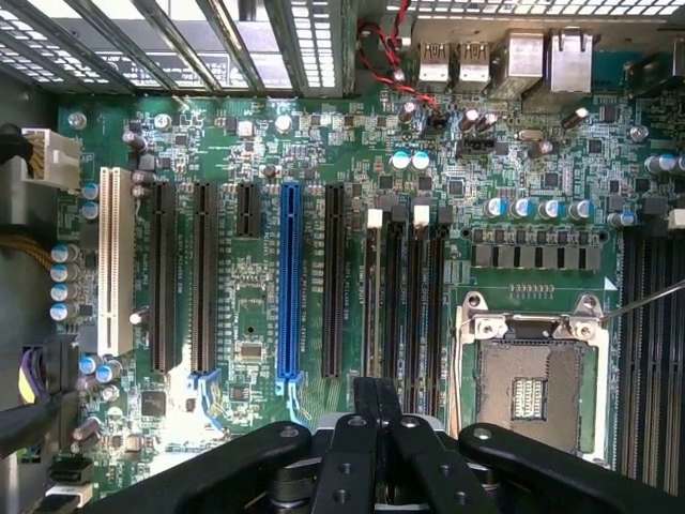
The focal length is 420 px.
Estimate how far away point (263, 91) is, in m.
0.198
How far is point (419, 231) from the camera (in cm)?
19.5
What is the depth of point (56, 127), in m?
0.204
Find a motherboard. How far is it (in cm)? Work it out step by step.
Position in the image: (279, 251)
Edge pixels: (63, 292), (621, 258)
Size in the image = √((621 - 63)² + (292 - 258)²) = 559 px
True size ≈ 26.8 cm
Depth = focal length × true size / size in the image = 420 × 26.8 / 559 = 20.1 cm
